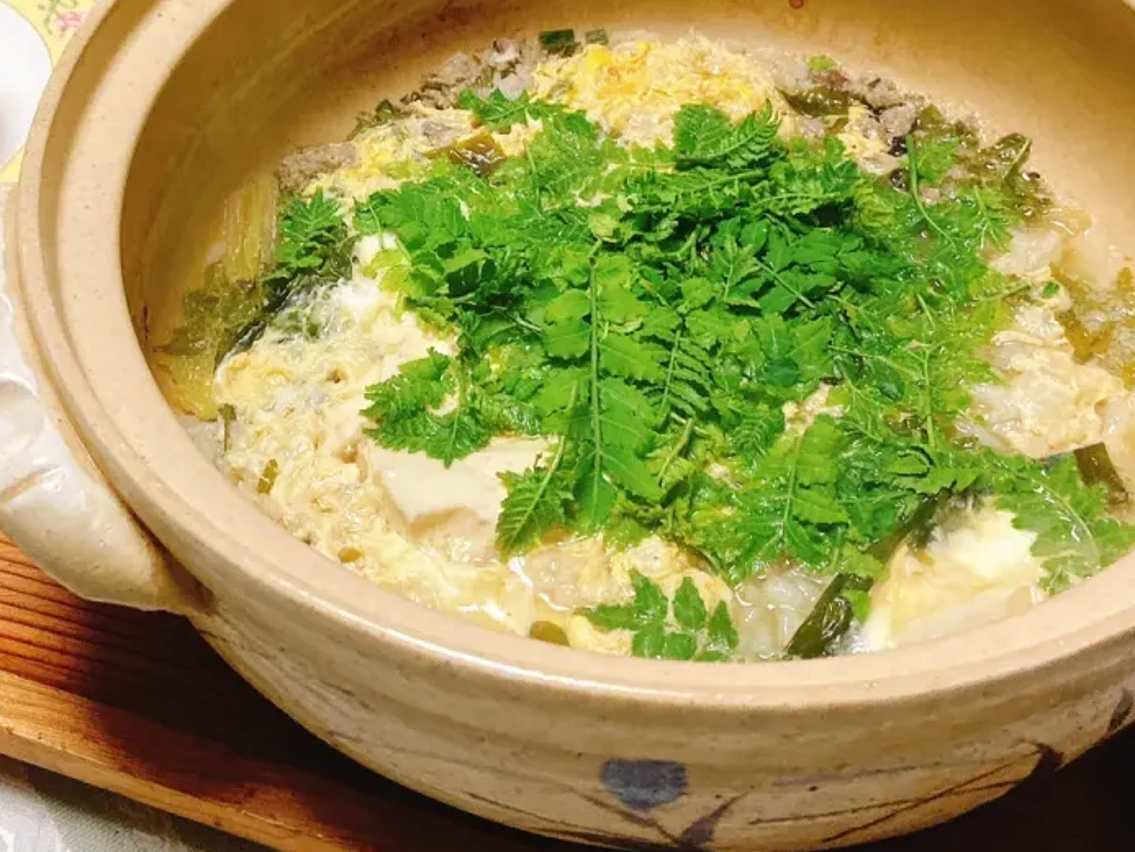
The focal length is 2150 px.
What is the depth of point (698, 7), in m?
0.548
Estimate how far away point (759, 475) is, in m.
0.453
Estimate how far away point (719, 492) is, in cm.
45.2
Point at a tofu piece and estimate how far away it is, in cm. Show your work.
Pixel: (449, 490)
Edge pixels: (382, 493), (542, 454)
Apparent span = sqrt((542 - 382)**2 + (493 - 454)**2) = 165 px
Actual span ~ 3.5 cm
Distance from the camera = focal length * actual span / apparent span = 2150 * 3.5 / 165 = 45.6 cm
